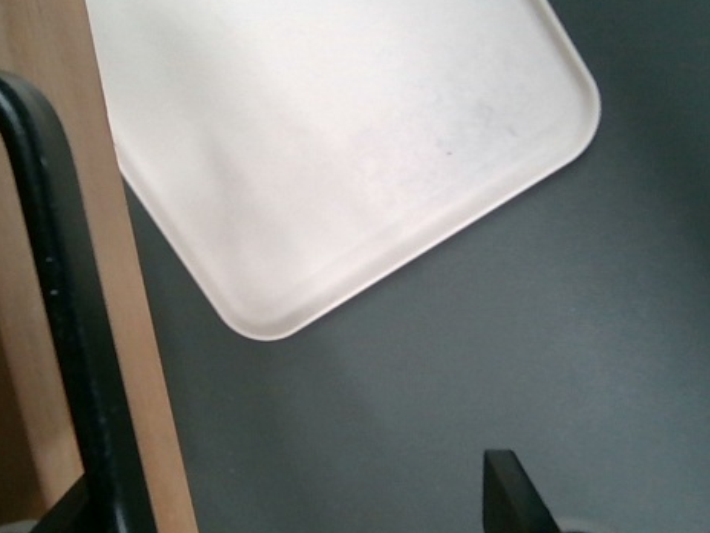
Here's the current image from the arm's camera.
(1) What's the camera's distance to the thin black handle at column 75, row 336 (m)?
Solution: 0.110 meters
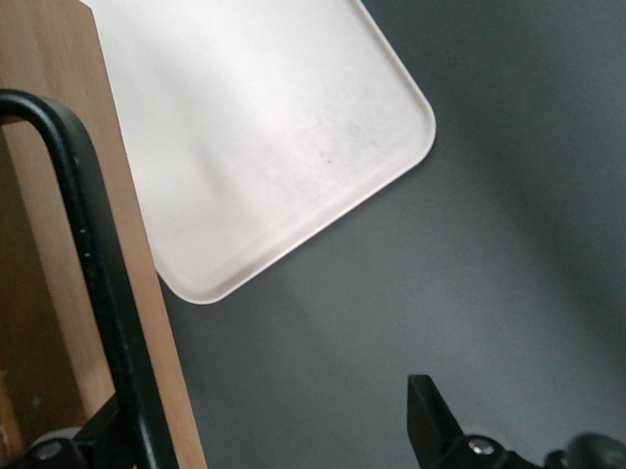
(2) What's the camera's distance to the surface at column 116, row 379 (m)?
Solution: 0.112 meters
